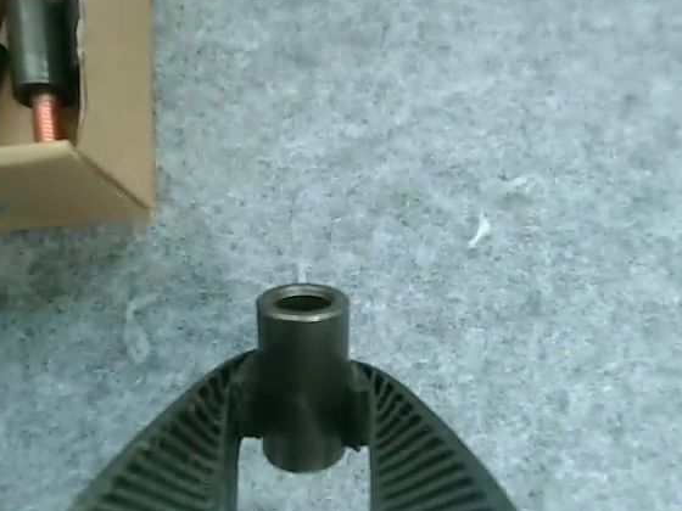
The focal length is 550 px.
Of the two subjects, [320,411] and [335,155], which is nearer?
[320,411]

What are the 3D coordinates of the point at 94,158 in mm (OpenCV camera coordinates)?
(-61, -24, 137)

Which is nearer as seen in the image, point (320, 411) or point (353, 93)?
point (320, 411)

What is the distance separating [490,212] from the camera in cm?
17.5

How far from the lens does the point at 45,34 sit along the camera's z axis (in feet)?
0.57

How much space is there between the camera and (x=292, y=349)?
0.11m

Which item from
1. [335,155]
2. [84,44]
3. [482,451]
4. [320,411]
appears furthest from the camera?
[335,155]

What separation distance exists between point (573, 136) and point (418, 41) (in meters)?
0.06

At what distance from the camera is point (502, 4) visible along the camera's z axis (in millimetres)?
191

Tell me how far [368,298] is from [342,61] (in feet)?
0.27

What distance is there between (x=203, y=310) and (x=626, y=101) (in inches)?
6.00

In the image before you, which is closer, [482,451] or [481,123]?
[482,451]

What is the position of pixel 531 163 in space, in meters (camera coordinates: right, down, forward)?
(0.061, -0.030, 0.178)

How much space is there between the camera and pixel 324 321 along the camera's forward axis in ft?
0.34

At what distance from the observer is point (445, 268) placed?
6.77 inches

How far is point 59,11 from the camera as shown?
0.18m

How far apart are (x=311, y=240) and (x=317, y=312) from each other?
7.1cm

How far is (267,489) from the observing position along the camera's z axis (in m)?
0.16

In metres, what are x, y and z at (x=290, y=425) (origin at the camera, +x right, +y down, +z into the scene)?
(-0.010, 0.034, 0.110)

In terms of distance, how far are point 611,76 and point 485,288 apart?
84 millimetres

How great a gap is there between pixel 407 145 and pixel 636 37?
0.09 m

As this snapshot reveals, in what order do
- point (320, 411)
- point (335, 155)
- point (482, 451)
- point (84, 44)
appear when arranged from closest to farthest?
point (320, 411)
point (84, 44)
point (482, 451)
point (335, 155)

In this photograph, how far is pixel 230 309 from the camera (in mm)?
171
